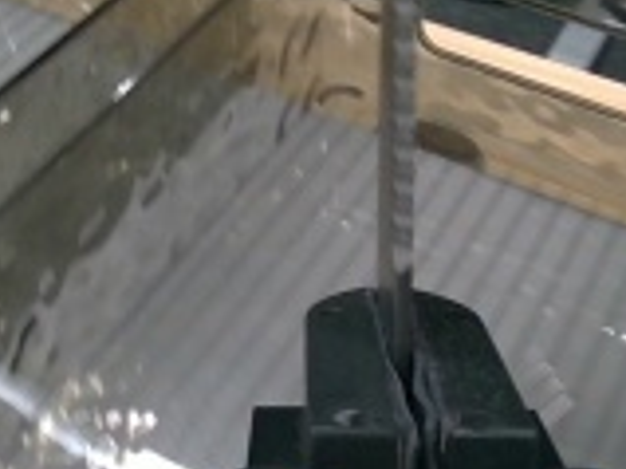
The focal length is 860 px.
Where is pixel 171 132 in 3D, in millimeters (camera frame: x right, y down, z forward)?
(-41, -29, 251)

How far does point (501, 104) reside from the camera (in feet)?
0.990

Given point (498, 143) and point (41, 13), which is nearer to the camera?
point (498, 143)

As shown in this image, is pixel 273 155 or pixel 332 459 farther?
pixel 273 155

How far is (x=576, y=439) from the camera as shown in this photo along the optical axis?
0.239 metres

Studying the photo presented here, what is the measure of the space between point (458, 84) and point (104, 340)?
15.0cm

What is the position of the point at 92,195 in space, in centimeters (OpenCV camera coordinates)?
(-5.8, -1.0, 22.7)

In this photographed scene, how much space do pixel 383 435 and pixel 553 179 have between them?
246 millimetres

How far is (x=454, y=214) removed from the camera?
0.294 meters

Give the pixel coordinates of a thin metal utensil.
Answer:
(399,76)

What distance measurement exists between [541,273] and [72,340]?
5.83 inches

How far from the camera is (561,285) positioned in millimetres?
275

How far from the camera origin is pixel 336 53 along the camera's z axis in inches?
12.48

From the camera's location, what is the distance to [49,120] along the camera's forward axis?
24.1cm

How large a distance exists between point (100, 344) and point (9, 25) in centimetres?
17.3

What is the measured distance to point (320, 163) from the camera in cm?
30.9

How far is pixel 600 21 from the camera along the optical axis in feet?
0.859

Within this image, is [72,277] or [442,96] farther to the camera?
[442,96]
